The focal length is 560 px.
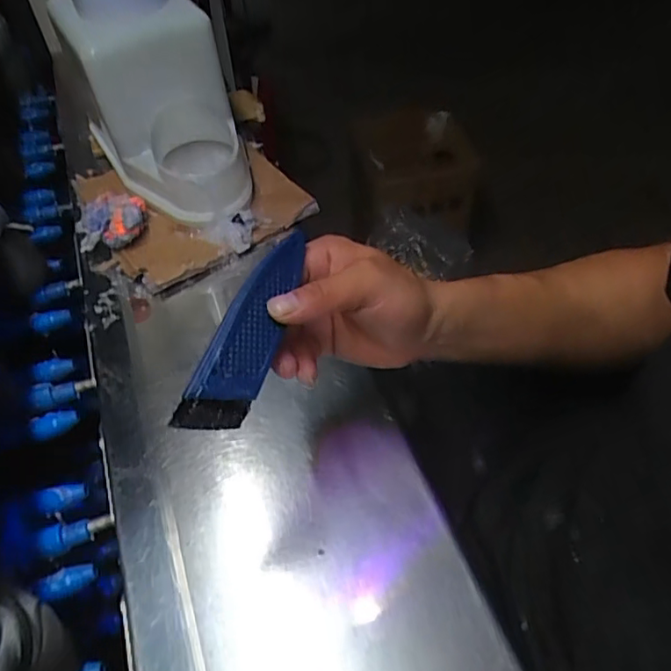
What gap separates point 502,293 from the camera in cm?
38.9

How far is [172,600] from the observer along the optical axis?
0.375 metres

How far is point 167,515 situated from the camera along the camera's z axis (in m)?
0.413

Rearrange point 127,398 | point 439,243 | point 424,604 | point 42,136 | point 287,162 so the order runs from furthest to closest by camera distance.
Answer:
point 287,162 > point 439,243 > point 42,136 > point 127,398 > point 424,604

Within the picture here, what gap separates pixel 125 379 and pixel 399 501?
0.258 m

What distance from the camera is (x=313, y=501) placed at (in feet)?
1.369

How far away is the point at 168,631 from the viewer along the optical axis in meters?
0.363

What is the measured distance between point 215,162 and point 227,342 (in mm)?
324

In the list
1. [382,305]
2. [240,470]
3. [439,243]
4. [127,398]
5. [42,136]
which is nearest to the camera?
[382,305]

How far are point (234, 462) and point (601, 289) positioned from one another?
300 millimetres

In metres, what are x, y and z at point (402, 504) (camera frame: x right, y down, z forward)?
(0.049, 0.123, 0.411)

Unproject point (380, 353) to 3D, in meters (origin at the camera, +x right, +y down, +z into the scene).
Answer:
(0.029, 0.012, 0.367)

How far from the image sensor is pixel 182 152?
0.597m

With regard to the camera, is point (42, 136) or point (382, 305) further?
point (42, 136)

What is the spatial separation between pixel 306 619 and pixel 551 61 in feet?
4.682

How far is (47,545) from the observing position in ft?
1.419

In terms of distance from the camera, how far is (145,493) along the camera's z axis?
1.405ft

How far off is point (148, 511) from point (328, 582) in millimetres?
143

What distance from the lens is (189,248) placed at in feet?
1.893

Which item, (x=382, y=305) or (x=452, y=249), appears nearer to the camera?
(x=382, y=305)

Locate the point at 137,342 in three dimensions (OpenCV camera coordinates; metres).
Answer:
(-0.182, 0.006, 0.519)

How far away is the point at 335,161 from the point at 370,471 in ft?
4.535

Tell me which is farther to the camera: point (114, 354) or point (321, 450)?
point (114, 354)
